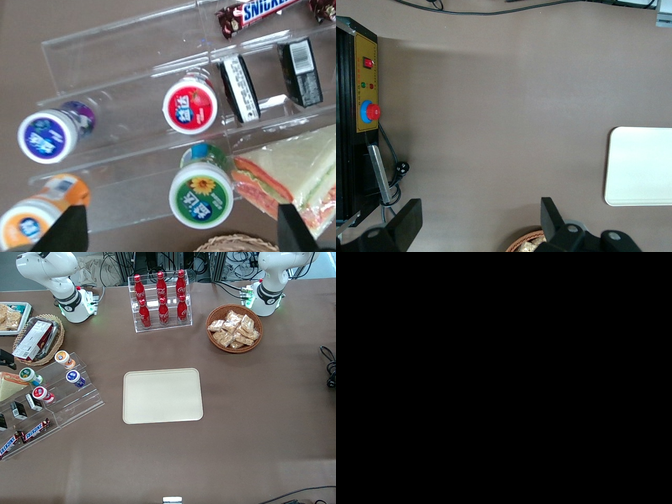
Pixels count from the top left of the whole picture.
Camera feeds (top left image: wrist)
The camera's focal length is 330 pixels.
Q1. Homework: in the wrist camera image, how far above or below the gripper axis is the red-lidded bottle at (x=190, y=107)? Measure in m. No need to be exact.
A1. up 0.02 m

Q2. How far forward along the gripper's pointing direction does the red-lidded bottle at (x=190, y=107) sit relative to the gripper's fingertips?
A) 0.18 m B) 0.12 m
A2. A

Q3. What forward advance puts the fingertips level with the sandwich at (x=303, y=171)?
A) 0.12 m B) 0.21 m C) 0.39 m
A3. A

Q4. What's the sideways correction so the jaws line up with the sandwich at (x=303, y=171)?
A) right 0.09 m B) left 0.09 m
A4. A

